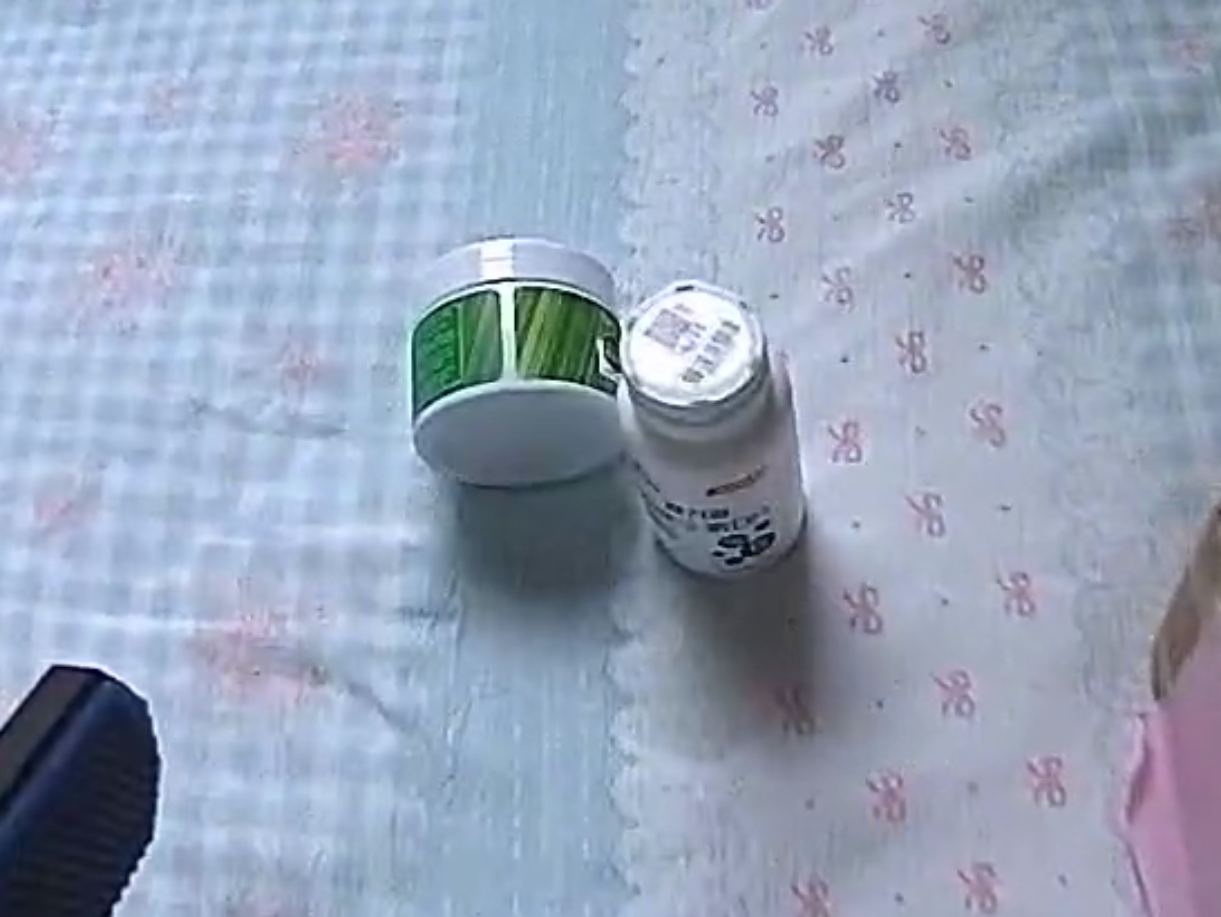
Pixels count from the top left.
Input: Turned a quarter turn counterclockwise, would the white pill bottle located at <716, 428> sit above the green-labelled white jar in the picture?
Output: Yes
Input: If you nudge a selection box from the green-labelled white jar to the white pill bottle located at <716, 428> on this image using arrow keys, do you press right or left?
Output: Right
